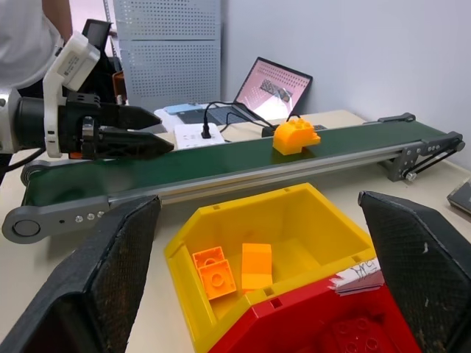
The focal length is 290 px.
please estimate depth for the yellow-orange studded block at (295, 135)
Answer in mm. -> The camera is 403 millimetres from the yellow-orange studded block at (295, 135).
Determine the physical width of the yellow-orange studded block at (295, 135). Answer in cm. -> 6.2 centimetres wide.
